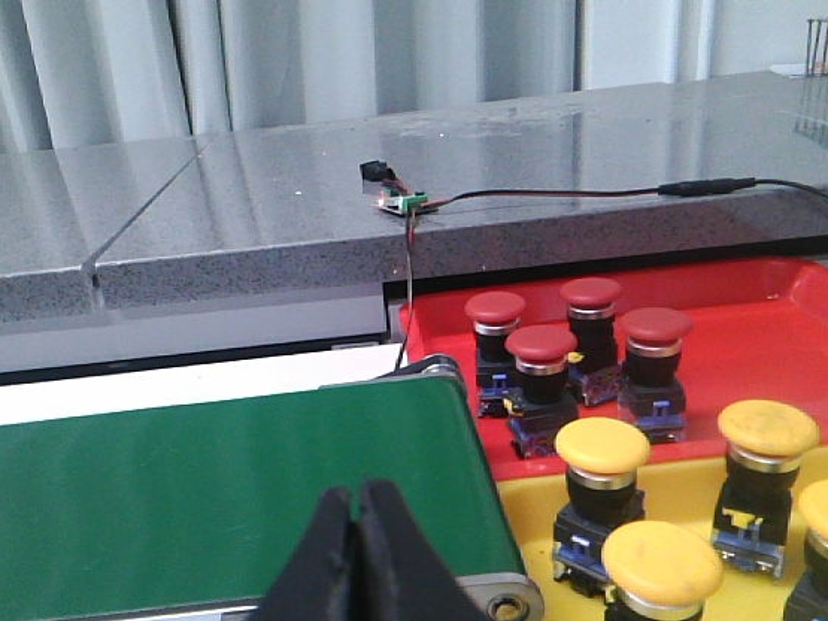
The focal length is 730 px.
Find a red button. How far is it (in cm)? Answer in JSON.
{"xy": [536, 344], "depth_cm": 40.3}
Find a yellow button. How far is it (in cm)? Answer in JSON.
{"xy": [661, 563], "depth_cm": 25.2}
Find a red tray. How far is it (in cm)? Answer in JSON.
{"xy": [761, 312], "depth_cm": 57.4}
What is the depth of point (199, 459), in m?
0.353
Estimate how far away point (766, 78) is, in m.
1.040
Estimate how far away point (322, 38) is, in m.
1.135
